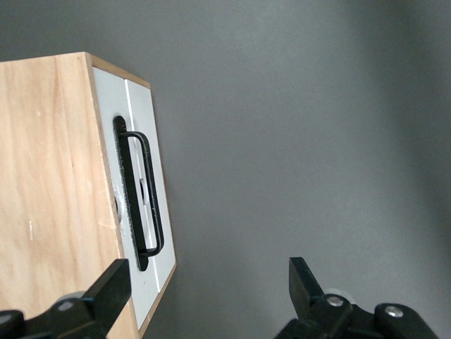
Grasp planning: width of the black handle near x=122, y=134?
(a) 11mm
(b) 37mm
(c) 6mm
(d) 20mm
b
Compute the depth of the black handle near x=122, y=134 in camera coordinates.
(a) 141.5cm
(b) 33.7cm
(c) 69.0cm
b
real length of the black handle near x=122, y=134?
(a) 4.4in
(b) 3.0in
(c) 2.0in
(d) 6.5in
d
